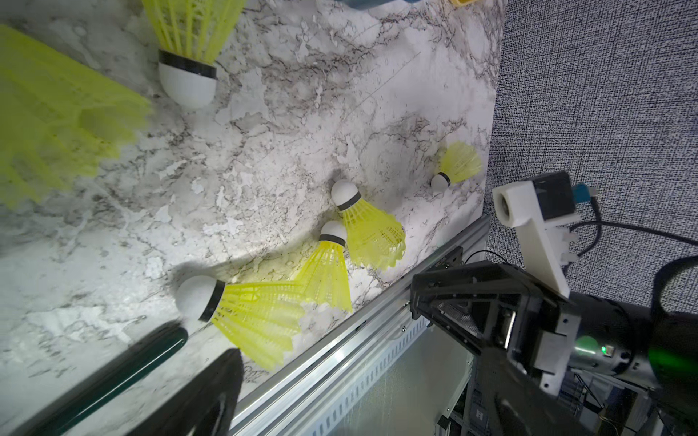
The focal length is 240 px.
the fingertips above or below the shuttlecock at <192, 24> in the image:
below
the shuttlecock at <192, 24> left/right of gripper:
left
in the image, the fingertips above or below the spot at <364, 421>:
above
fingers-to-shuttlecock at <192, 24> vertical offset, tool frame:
up 11.5 centimeters
